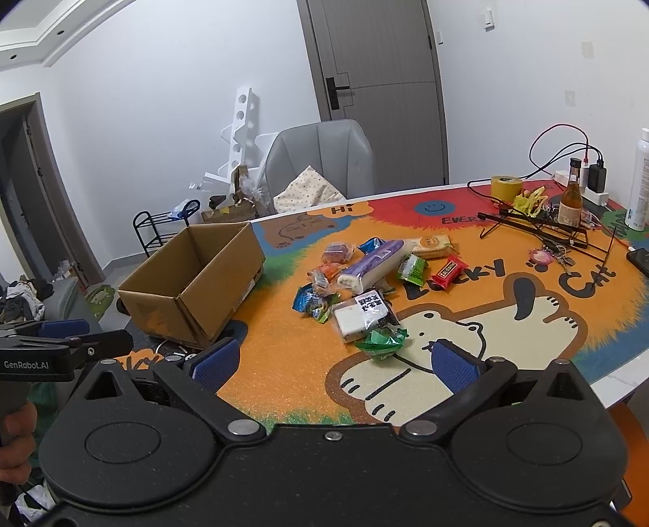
Operator: will need to grip the green packet at [381, 343], how wide is it
Report lengths in m. A rough figure will do. Leave out the unit.
Robot: 0.03
Operator: Who is nearer to the camera, the green packet at [381, 343] or the brown bottle at [571, 204]?
Robot: green packet
Operator: What's the distance from my viewpoint to the red wrapper at [454, 268] (m)? A rough figure will do. Leave out the unit.
Robot: 0.42
